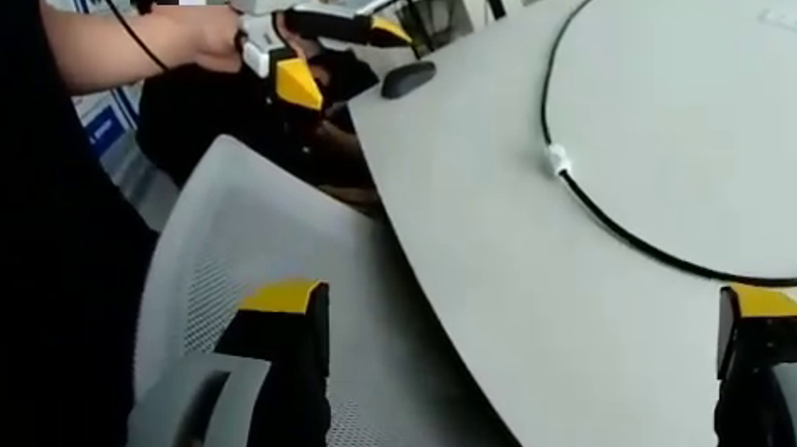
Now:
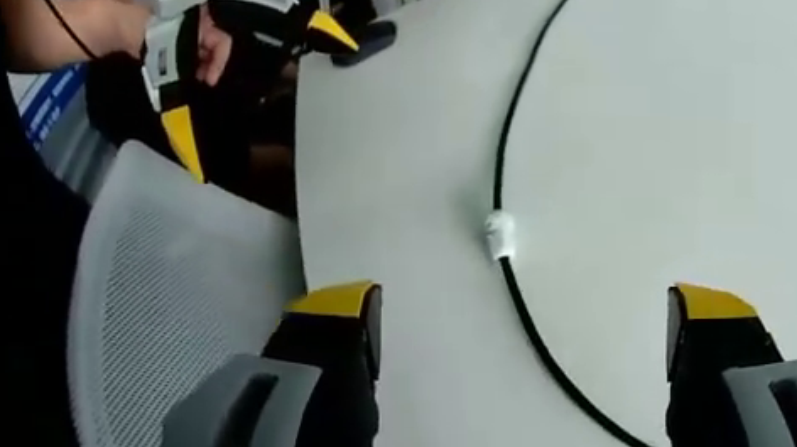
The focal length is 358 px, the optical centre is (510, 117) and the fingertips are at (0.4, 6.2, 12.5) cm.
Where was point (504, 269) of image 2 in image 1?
[565, 178]
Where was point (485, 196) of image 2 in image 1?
[537, 145]
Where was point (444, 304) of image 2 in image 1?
[523, 213]
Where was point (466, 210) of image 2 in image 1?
[525, 155]
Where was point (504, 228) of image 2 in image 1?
[558, 153]
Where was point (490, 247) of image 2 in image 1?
[551, 167]
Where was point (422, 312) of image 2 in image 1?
[507, 223]
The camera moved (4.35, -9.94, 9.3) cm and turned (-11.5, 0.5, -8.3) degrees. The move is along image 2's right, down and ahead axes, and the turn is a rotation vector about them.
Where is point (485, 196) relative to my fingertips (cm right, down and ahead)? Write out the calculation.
Match in image 1: (537, 145)
Lens distortion: small
With the camera's turn undone = (537, 145) rotated by (11.5, -0.5, 8.3) degrees = (535, 77)
Parallax in y = 77 - 196 = -119 px
Pixels from centre = 77 - 117 = -40 px
Depth = (focal length · move down - pixels from centre · move ahead) / parallax = (358 · (-9.94) - (-40) · 9.3) / (-119) = (-3558.52 - (-372)) / (-119) = -3186.52 / (-119) = 26.8 cm
Right of the camera = (x - centre x) · depth / focal length = (485 - 510) · 26.8 / 358 = -1.9 cm
Down from the camera = (y - centre y) · depth / focal length = (196 - 117) · 26.8 / 358 = 5.9 cm
Offset = (right, down, depth) - fingertips = (-1.9, 5.9, 26.8) - (0.4, 6.2, 12.5) = (-2.3, -0.3, 14.3) cm
Is that point where the fingertips would close? no
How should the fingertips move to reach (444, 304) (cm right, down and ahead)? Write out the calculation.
Match in image 1: (523, 213)
Lens distortion: too large to triangulate
Estimated depth ≈ 20.8 cm
Right of the camera ≈ -4.3 cm
Down from the camera ≈ 12.2 cm
Offset = (right, down, depth) - fingertips = (-4.3, 12.2, 20.8) - (0.4, 6.2, 12.5) = (-4.7, 6.0, 8.3) cm
Is that point where the fingertips would close? no
